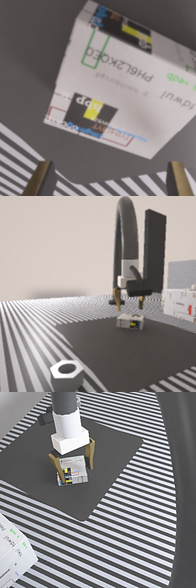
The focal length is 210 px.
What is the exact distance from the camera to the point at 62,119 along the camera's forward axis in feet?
0.410

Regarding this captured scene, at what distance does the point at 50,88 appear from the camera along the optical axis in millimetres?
145

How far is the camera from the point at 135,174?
0.198 meters

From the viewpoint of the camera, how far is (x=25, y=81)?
145mm

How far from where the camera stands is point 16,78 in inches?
5.69
